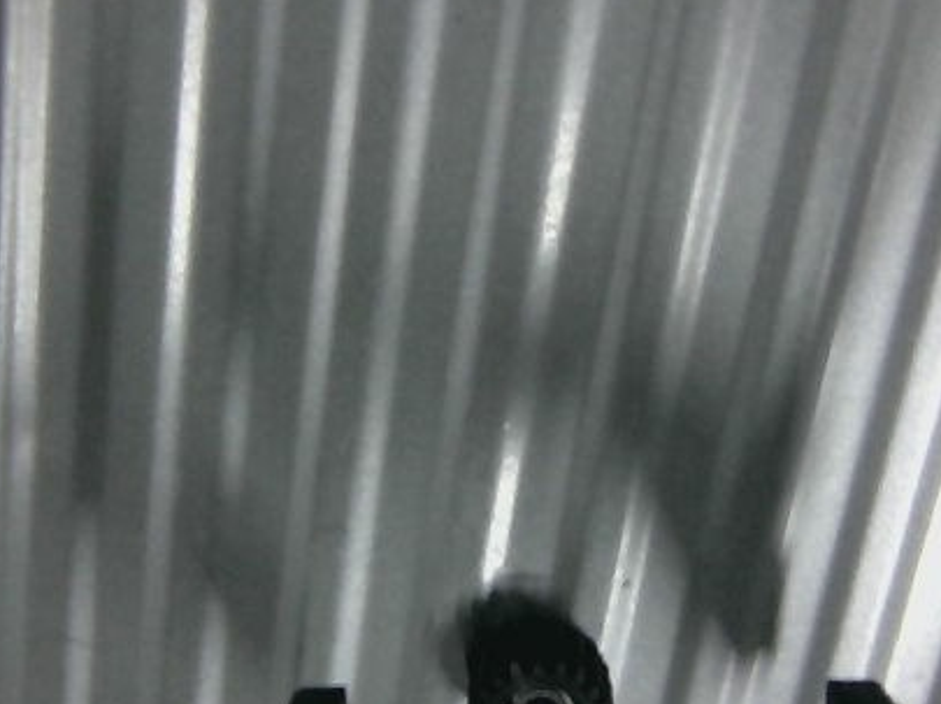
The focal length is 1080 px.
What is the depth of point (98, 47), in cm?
14.3
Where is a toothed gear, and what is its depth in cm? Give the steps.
Pixel: (537, 674)
Opposite edges: (470, 690), (609, 690)
Size in the image = 609 - 470 = 139 px
Physical size ~ 2.1 cm
Distance from the camera = focal length * physical size / size in the image = 1080 * 2.1 / 139 = 16.3 cm
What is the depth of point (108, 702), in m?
0.170
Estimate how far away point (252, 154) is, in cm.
14.7
